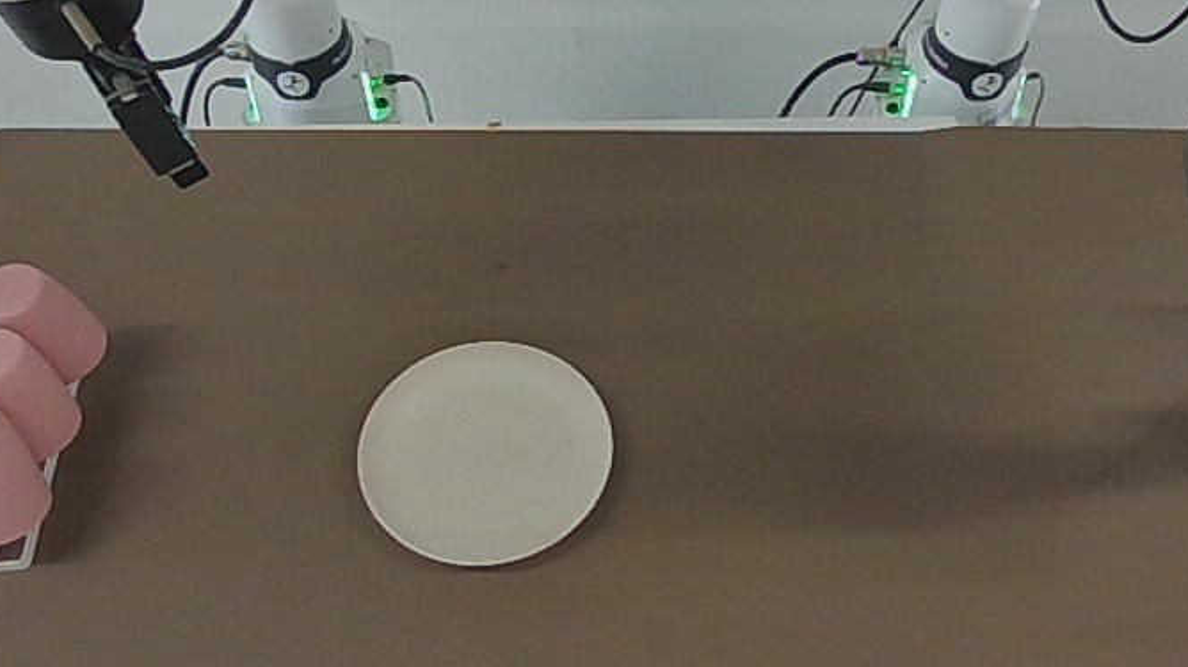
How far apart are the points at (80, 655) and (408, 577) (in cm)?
26.6
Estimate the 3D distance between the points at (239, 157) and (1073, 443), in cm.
92.1
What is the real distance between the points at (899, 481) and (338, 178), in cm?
67.8
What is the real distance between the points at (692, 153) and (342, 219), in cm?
39.1
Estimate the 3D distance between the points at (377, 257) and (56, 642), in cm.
46.1
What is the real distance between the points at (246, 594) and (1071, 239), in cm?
88.8
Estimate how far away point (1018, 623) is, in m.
0.92
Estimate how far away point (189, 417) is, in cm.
101.7
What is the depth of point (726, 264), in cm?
113.8
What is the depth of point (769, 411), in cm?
103.2
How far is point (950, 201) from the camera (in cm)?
119.3
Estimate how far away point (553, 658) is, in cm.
89.3
